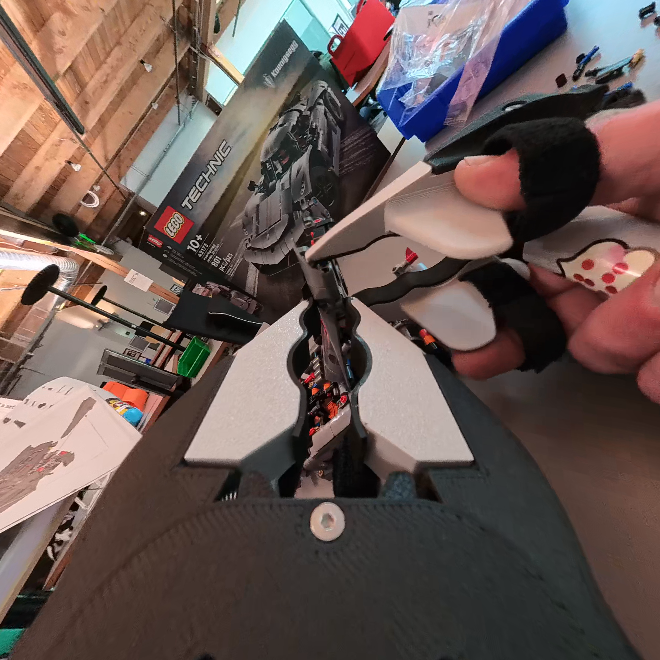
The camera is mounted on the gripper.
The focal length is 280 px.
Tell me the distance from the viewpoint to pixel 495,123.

0.108 m

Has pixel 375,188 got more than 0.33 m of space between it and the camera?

yep

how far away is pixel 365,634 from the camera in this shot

0.038 m

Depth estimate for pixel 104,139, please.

4.989 m

